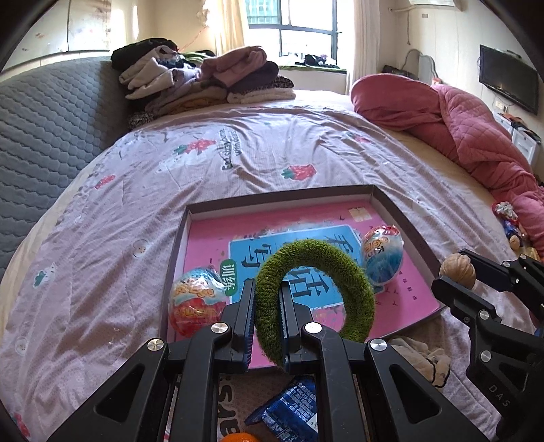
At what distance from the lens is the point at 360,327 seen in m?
0.101

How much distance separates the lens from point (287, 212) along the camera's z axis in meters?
0.306

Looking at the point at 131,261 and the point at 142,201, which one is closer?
the point at 131,261

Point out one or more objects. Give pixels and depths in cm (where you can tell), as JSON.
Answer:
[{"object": "green fuzzy ring", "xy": [323, 258]}, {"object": "shallow box tray", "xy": [388, 204], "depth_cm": 28.3}]

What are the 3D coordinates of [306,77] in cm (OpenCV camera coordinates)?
(49.1, -203.8, 217.0)

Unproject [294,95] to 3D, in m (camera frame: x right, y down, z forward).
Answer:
(0.149, -0.791, 1.012)

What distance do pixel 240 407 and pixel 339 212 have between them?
27.9cm

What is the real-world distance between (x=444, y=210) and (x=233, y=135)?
0.547 m

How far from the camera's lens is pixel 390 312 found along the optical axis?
182mm

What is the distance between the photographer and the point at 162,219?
302mm

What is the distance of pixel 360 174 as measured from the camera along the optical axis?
0.388 metres

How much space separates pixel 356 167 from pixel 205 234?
0.338m

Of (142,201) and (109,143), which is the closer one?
(142,201)

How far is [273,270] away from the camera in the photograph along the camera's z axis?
0.116 meters

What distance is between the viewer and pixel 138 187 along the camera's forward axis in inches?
14.83

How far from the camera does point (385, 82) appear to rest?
56.9 centimetres

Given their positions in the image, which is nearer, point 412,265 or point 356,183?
point 412,265

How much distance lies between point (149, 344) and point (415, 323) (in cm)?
20.3
